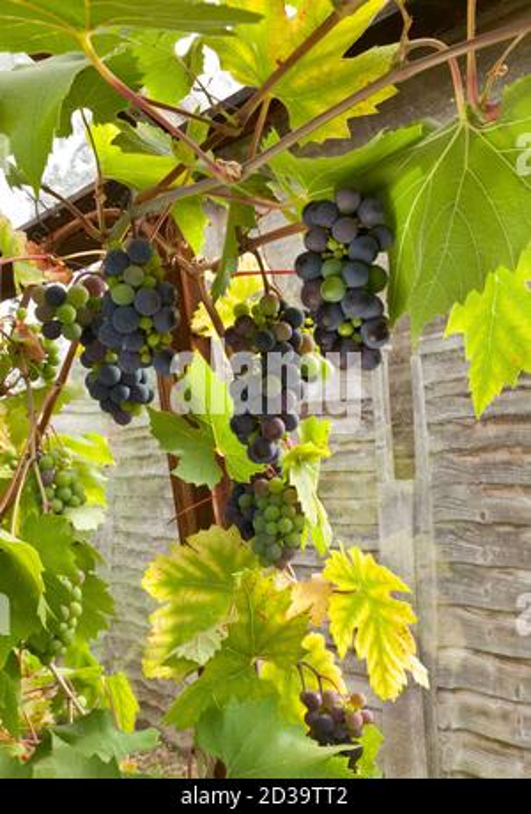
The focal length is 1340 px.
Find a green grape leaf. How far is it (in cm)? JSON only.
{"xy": [333, 167], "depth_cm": 89.1}
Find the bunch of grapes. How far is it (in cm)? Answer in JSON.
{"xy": [346, 275], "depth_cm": 89.2}
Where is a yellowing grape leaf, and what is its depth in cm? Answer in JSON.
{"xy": [245, 650], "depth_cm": 118.8}
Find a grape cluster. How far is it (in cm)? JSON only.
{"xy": [130, 331], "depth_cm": 104.3}
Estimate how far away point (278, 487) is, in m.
1.223
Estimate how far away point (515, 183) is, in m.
0.875
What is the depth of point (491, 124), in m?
0.866
